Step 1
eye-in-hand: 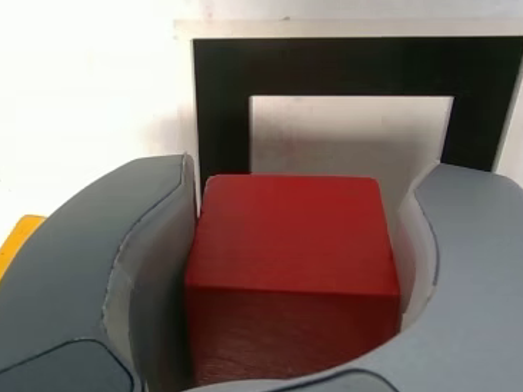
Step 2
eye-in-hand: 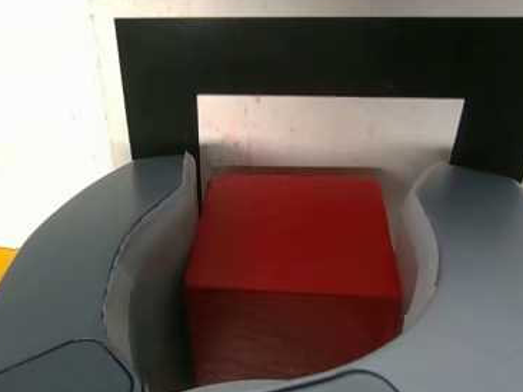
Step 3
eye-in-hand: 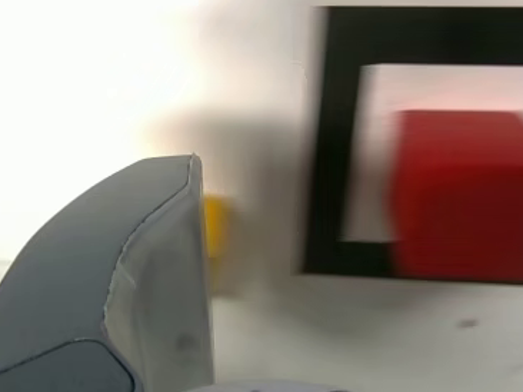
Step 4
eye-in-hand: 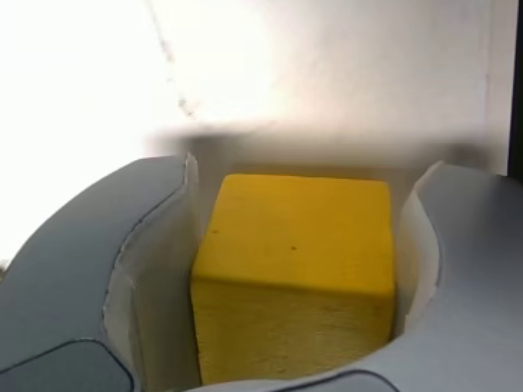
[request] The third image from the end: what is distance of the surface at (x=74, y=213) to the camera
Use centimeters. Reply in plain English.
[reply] I'd say 9.9 centimeters.
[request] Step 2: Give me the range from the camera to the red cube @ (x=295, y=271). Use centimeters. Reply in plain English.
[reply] Around 11.0 centimeters.
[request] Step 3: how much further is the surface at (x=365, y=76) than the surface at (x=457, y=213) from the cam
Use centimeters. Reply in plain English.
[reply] It's 2.5 centimeters deeper.
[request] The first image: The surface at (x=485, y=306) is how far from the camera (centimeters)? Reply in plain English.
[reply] Close to 7.4 centimeters.
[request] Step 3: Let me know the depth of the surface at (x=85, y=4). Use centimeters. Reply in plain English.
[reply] Estimated at 17.8 centimeters.
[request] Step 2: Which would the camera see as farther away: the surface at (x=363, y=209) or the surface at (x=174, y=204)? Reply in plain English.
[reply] The surface at (x=363, y=209), it's more distant.
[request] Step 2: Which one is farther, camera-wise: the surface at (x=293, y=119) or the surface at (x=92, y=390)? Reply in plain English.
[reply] Probably the surface at (x=293, y=119).
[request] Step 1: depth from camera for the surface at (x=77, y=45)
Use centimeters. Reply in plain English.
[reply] That's 17.2 centimeters.
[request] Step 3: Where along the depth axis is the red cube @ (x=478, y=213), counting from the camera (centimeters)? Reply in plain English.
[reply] The depth is 16.4 centimeters.
